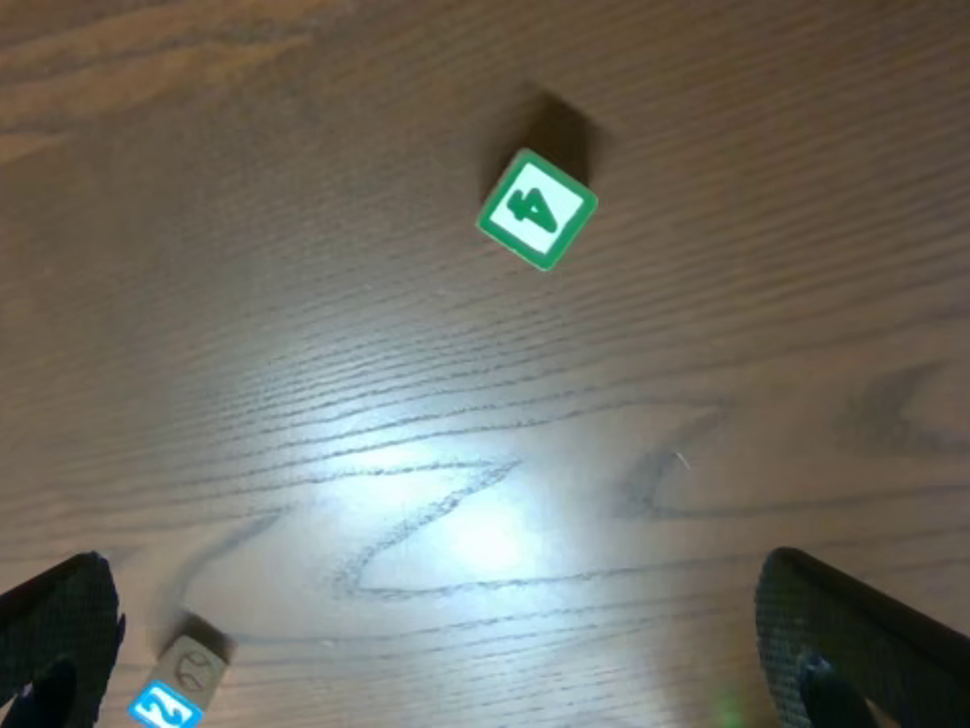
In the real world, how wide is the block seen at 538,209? 1.2 inches
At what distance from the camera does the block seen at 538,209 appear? 8.4 inches
